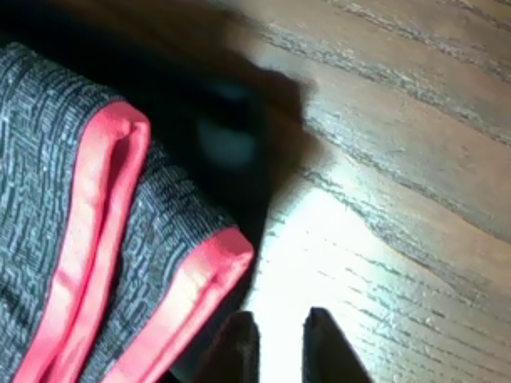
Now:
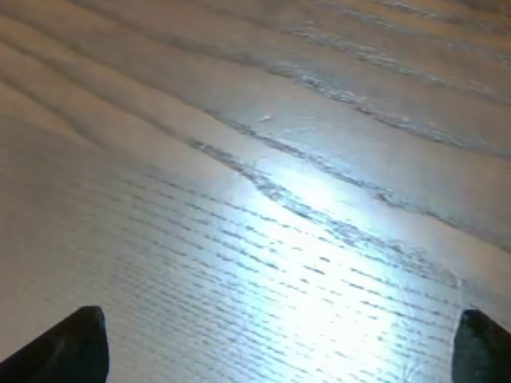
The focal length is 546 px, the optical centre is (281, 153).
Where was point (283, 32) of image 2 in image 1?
[440, 51]
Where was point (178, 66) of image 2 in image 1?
[290, 74]
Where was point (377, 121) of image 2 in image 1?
out of view
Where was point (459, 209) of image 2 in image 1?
out of view
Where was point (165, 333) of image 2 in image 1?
hidden
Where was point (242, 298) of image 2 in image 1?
hidden
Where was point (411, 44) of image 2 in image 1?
out of view
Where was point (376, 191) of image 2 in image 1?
out of view
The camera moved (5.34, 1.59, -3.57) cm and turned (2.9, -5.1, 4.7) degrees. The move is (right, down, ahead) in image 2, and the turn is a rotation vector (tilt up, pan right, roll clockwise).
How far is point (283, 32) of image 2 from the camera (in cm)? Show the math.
Match in image 1: (440, 51)
Lens distortion: small
Corrected for the turn = (440, 51) rotated by (-2.9, 5.1, -4.7) degrees = (484, 62)
Shift in x = 484 − 283 = 201 px
Pixels from centre = 484 − 281 = 203 px
Depth = (focal length × move right − pixels from centre × move ahead) ÷ shift = (546 × 5.34 − 203 × (-3.57)) ÷ 201 = (2915.64 − (-724.71)) ÷ 201 = 3640.35 ÷ 201 = 18.1 cm
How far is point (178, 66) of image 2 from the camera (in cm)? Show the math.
Match in image 1: (290, 74)
Lens distortion: small
Corrected for the turn = (290, 74) rotated by (-2.9, 5.1, -4.7) degrees = (333, 99)
Shift in x = 333 − 178 = 155 px
Pixels from centre = 333 − 281 = 52 px
Depth = (focal length × move right − pixels from centre × move ahead) ÷ shift = (546 × 5.34 − 52 × (-3.57)) ÷ 155 = (2915.64 − (-185.64)) ÷ 155 = 3101.28 ÷ 155 = 20.0 cm
